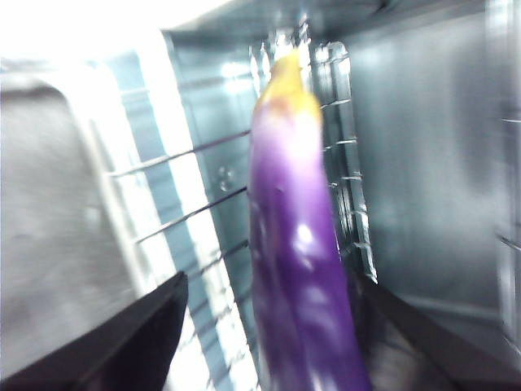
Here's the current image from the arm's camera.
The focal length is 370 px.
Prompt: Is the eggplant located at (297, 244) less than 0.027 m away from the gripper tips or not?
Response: yes

